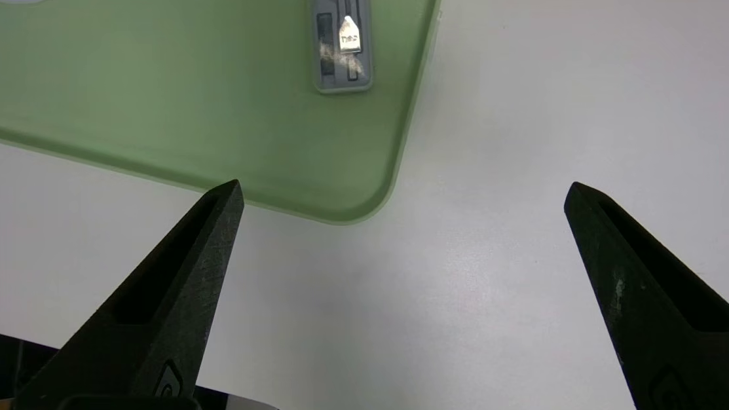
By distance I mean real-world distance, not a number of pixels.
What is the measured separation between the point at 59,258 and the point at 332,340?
0.199 m

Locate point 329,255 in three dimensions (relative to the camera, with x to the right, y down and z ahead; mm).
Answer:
(-23, 33, 281)

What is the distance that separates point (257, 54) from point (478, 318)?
0.221m

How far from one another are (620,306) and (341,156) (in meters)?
0.201

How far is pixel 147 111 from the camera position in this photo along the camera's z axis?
274mm

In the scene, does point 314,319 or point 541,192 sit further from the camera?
point 314,319

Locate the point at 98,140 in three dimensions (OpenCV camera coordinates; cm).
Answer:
(-17.5, -4.2, 27.9)

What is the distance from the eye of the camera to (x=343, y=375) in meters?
0.293

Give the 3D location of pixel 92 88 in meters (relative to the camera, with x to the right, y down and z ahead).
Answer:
(-0.176, -0.075, 0.274)

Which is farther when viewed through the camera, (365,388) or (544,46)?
(365,388)

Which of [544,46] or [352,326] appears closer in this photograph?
[544,46]

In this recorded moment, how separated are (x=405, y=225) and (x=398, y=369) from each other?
0.101 meters

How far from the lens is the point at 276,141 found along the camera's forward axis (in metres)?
0.272

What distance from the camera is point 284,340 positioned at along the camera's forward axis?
292 millimetres

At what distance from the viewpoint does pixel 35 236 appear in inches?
11.53

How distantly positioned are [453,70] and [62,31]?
24.7 cm

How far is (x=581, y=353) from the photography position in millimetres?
280

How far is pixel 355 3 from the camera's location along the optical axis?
245mm

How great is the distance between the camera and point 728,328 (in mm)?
69

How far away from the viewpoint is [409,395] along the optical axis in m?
0.292

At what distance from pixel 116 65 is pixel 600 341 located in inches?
14.24
